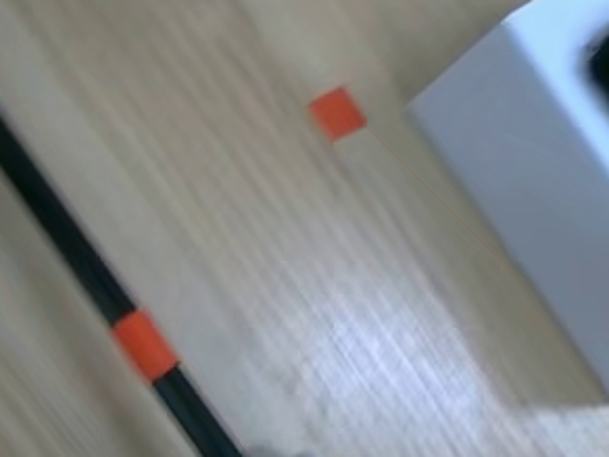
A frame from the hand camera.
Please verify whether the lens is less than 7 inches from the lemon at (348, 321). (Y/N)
no lemon visible
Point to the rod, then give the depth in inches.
(44, 218), 10.5 inches
